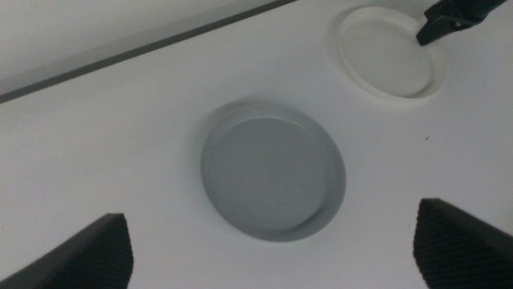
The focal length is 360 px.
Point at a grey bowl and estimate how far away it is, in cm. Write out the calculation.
Pixel: (273, 172)
Endpoints: (202, 155), (344, 191)
Apparent size = √((344 - 202)² + (191 - 155)²) = 146 px
Physical size ≈ 18.6 cm
Depth = focal length × physical size / apparent size = 360 × 18.6 / 146 = 45.9 cm
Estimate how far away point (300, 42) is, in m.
0.584
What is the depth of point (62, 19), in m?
0.457
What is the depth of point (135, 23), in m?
0.533
